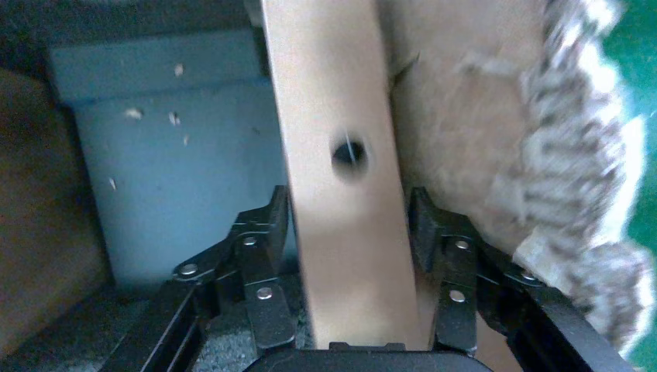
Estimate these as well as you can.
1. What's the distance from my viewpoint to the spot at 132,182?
0.292 metres
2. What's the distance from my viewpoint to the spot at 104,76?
0.259 metres
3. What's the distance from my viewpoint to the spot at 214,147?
0.298 metres
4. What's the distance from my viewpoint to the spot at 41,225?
0.285 metres
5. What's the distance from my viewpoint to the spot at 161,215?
0.301 metres
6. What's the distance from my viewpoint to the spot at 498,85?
0.114 metres
